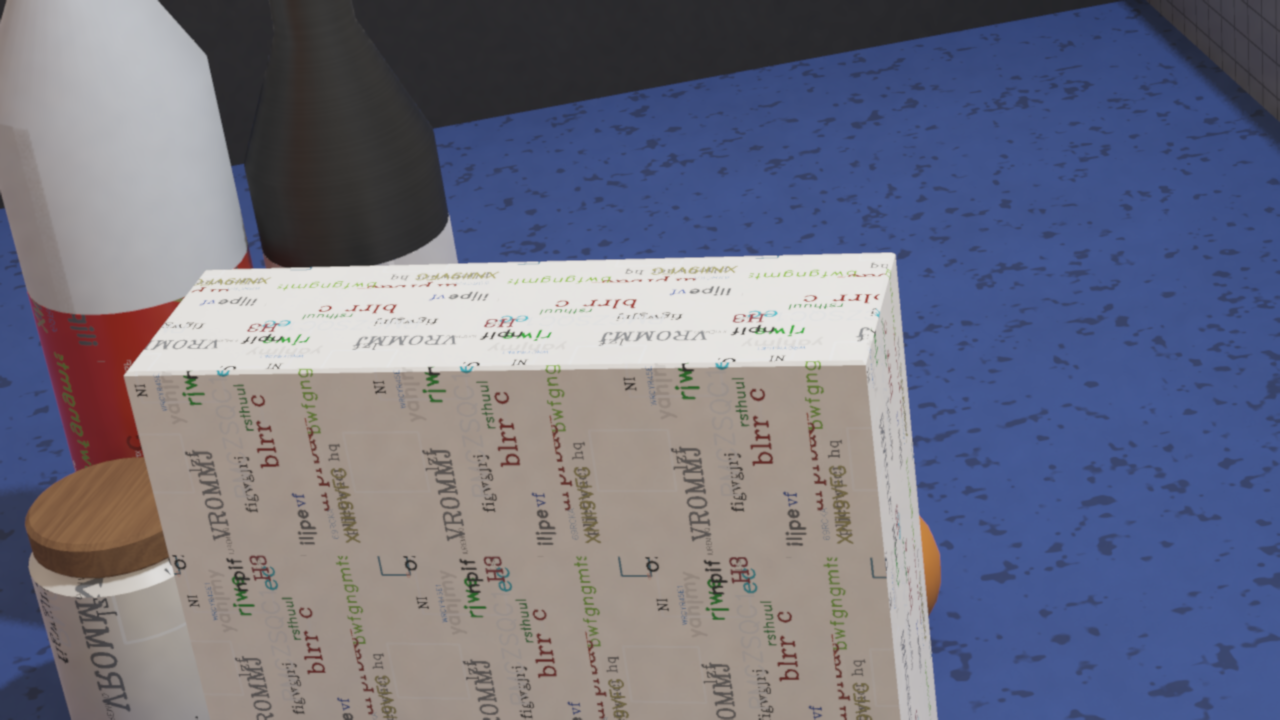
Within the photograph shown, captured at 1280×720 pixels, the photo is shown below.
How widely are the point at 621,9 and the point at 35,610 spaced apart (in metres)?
0.575

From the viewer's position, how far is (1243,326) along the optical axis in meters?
1.175

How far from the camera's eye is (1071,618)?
98.6 cm

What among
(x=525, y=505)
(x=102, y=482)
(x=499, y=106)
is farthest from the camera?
(x=499, y=106)

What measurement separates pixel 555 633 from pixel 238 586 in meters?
0.080

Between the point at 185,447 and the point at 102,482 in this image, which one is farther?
the point at 102,482

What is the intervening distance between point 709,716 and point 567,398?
92 millimetres

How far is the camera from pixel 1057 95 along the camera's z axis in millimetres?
1442

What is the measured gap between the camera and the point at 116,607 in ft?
3.080

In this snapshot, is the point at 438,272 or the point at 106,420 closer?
the point at 438,272

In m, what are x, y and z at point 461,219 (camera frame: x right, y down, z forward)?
(-0.097, -0.077, 1.396)

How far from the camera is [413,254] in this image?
3.287 ft

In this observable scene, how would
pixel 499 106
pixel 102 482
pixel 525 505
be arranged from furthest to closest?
pixel 499 106 > pixel 102 482 > pixel 525 505

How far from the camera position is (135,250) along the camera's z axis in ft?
3.165

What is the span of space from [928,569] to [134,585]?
294 millimetres

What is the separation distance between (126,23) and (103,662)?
9.34 inches

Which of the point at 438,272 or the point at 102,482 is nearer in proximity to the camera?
the point at 438,272

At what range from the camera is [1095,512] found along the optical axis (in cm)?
105.1

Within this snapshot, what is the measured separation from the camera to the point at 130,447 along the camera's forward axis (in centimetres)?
100.3

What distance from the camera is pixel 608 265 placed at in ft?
2.053

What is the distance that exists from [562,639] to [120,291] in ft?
1.331

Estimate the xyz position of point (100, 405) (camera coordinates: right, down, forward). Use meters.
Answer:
(-0.210, 0.018, 0.997)

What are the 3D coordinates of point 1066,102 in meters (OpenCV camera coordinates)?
(0.238, -0.144, 1.431)
